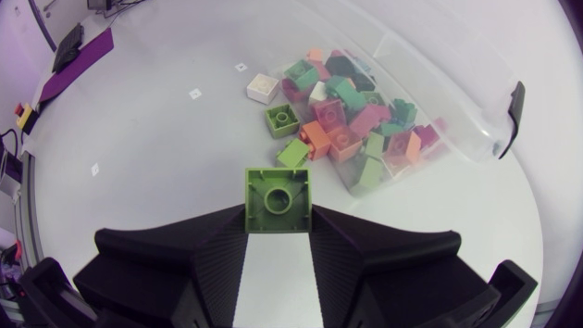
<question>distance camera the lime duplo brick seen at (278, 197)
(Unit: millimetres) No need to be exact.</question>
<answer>104</answer>
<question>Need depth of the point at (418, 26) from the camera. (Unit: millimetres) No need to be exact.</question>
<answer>344</answer>
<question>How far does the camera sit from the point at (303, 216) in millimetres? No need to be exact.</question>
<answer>100</answer>
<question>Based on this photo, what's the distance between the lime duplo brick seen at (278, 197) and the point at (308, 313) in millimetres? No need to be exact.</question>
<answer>152</answer>
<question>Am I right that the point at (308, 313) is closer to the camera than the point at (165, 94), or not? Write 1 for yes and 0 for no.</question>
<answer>1</answer>
